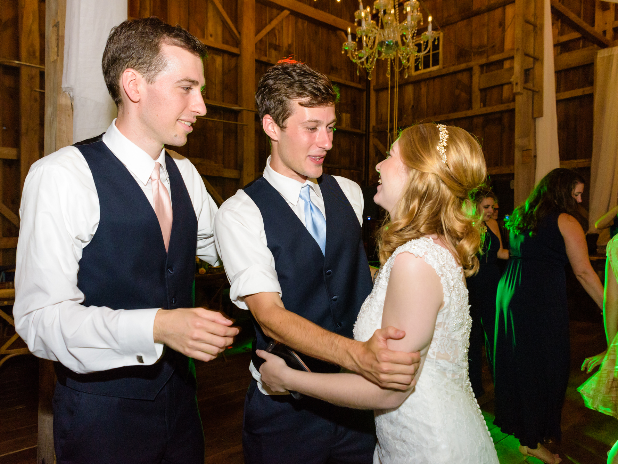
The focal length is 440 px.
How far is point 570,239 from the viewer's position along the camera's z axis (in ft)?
8.75

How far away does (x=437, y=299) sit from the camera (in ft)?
3.67

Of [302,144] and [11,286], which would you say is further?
[11,286]

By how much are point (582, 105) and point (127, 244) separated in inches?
296

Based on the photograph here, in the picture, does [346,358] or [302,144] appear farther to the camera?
[302,144]

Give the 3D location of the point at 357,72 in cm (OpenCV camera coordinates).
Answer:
(101, -331, 909)

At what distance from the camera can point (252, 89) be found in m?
7.25

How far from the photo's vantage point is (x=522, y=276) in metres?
2.86

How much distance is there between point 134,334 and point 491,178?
738 centimetres

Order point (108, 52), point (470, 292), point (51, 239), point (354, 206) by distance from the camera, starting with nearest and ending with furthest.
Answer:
point (51, 239) < point (108, 52) < point (354, 206) < point (470, 292)

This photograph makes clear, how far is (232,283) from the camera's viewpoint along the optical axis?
1332mm

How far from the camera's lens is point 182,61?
50.6 inches

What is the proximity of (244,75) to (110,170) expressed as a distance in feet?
21.0

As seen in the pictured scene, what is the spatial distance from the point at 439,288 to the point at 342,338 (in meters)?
0.28

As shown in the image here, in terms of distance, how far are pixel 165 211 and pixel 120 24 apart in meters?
0.61

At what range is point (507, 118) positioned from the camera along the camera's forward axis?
729 cm

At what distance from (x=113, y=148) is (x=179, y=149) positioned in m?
5.64

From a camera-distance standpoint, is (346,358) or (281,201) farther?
(281,201)

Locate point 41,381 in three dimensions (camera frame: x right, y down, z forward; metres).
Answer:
(-1.15, 0.64, 1.87)

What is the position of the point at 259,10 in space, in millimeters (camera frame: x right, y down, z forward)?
(-851, -3781, 7453)

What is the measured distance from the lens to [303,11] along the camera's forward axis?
7.86 meters

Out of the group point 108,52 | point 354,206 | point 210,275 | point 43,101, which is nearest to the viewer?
point 108,52

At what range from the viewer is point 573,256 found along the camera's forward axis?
8.80 ft
